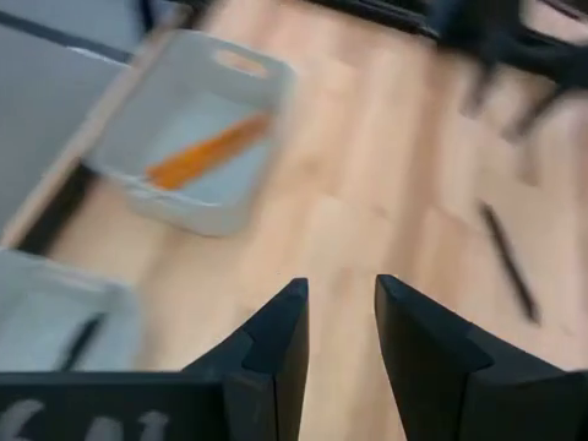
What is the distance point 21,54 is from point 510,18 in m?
1.866

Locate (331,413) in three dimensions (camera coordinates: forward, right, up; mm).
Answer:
(344, 33, -169)

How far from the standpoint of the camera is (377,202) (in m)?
0.452

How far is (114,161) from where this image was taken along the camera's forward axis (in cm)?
39.1

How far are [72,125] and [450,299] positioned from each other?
148.0 centimetres

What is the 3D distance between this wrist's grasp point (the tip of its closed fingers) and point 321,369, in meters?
0.277

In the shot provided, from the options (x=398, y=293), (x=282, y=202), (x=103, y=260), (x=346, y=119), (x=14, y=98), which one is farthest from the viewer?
(x=14, y=98)

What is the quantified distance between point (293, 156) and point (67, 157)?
9.54 inches

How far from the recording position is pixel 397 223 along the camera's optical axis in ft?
1.452

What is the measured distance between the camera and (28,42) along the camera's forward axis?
160.3 cm

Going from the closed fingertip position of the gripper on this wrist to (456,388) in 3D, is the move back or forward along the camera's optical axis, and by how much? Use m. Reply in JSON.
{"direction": "back", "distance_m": 0.049}

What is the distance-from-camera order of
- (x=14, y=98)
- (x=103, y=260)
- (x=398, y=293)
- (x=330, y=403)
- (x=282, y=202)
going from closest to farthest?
(x=398, y=293) < (x=330, y=403) < (x=103, y=260) < (x=282, y=202) < (x=14, y=98)

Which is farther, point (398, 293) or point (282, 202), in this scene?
point (282, 202)

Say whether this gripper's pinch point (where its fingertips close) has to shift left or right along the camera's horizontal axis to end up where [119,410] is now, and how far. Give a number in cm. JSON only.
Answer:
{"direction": "left", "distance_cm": 2.9}

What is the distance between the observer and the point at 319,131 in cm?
49.1

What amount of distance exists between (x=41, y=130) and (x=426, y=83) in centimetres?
139.7

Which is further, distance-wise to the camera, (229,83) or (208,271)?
(229,83)

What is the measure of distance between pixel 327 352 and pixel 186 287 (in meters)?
0.147

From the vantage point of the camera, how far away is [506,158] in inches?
19.91

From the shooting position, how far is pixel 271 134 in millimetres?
478

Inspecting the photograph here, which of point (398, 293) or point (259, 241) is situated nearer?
point (398, 293)

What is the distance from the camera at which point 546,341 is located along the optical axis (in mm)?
396

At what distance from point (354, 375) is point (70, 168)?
351 mm

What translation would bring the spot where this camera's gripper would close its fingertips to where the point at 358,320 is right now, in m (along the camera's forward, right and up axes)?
(0.277, 0.050, -0.077)

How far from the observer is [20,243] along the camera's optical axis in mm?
367

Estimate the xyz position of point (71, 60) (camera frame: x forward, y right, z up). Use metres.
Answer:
(1.586, -0.878, 0.632)

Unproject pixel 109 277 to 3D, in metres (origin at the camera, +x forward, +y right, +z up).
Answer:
(0.379, -0.175, -0.054)
